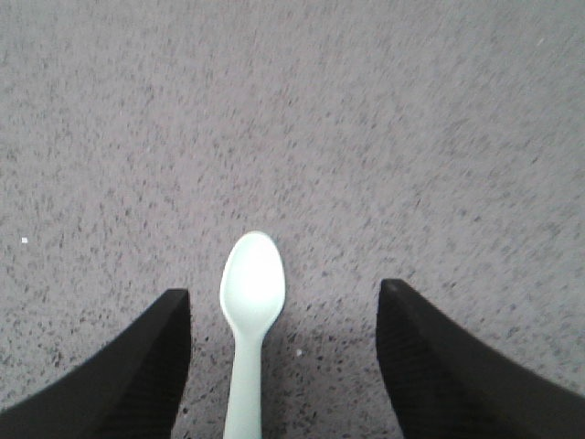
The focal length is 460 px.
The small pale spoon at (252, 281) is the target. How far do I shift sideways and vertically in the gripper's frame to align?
left 13 mm / down 57 mm

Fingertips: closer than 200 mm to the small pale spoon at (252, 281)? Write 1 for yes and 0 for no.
1

